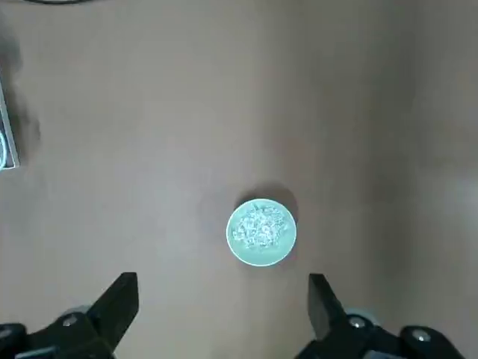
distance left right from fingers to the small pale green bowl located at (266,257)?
5 centimetres to the right.
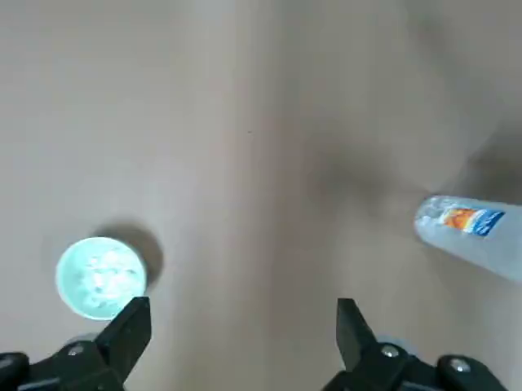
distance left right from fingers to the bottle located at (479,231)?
28 centimetres to the right.
